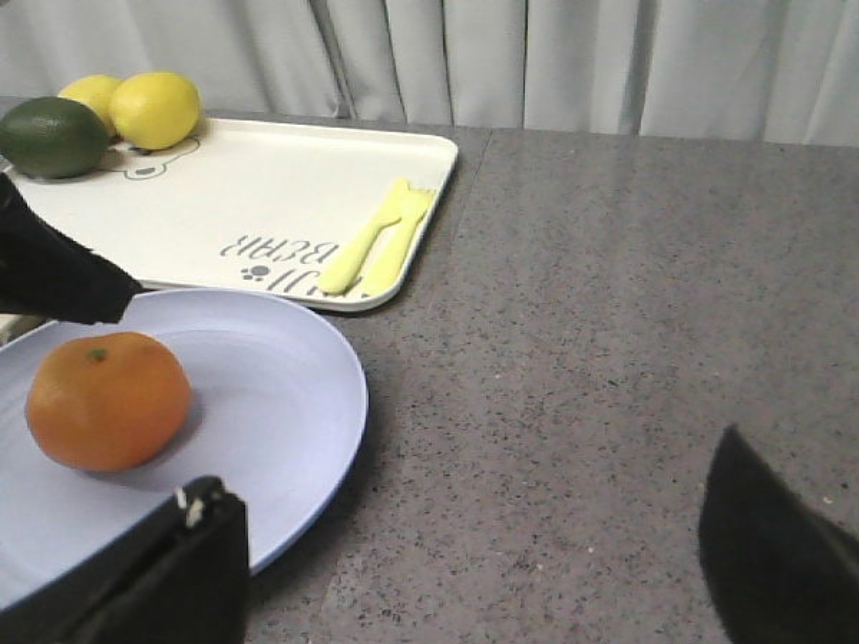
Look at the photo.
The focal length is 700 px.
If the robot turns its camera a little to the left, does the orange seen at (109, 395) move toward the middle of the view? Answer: Yes
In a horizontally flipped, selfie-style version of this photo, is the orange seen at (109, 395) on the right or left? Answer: Right
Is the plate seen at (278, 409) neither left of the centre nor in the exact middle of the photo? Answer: No
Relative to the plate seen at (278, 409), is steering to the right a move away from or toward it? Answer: Away from
